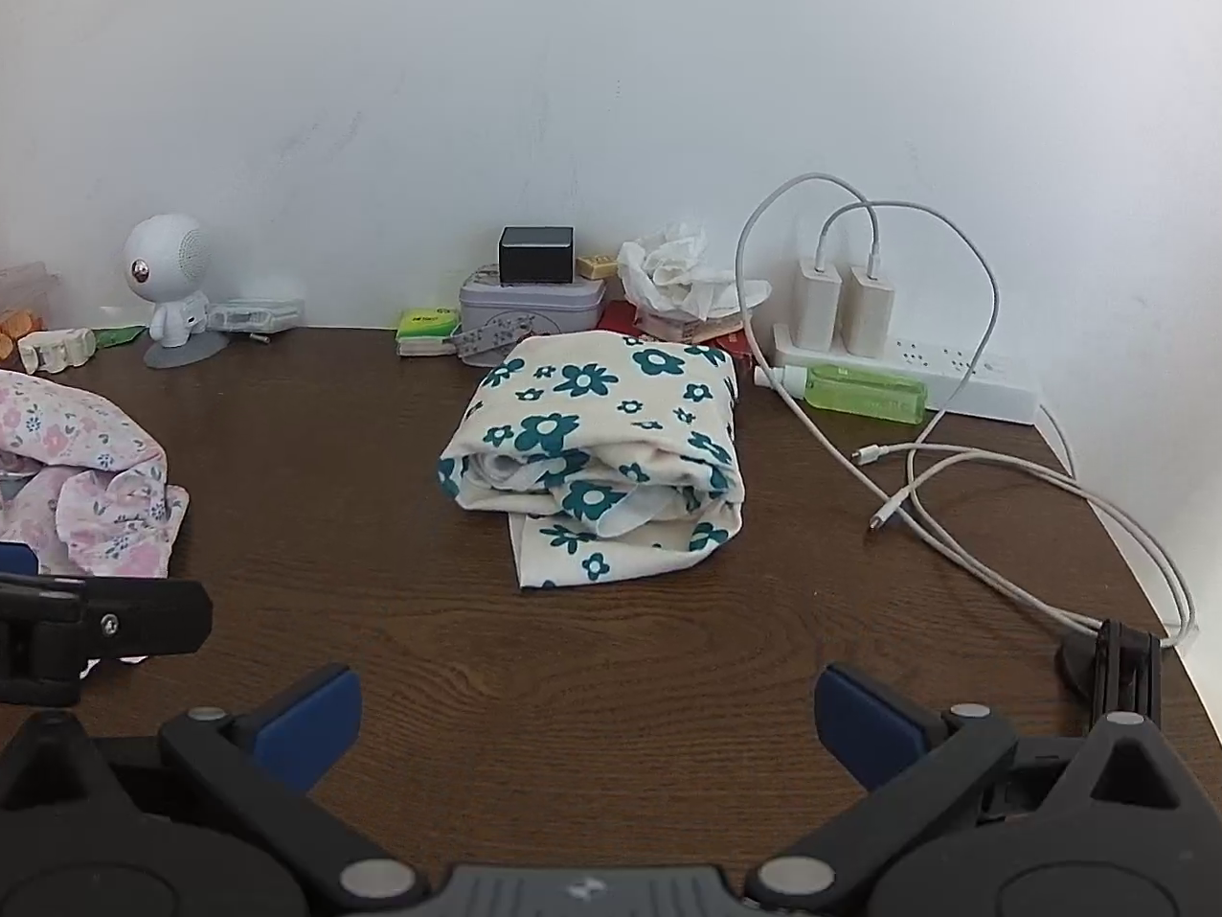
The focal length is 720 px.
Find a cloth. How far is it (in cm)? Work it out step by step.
Position in the image: (599, 437)
Edges: (438, 468), (733, 447)
Size in pixels = sqrt((733 - 438)^2 + (468 - 447)^2) = 296 px
Actual size ≈ 15.1 cm
Depth = focal length * actual size / size in pixels = 720 * 15.1 / 296 = 36.7 cm
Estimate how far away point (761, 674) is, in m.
0.290
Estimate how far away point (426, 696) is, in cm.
27.7
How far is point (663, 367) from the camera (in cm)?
40.2
